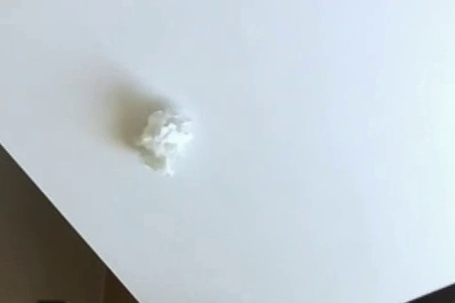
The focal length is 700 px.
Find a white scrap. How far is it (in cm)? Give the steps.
Pixel: (167, 134)
Opposite edges: (150, 168), (177, 114)
Apparent size = √((177 − 150)² + (168 − 114)²) = 60 px
Real size ≈ 4.4 cm
Depth = focal length × real size ÷ apparent size = 700 × 4.4 ÷ 60 = 51.3 cm
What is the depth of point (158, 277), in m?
0.608
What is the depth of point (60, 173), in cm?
54.3
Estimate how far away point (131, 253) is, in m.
0.592
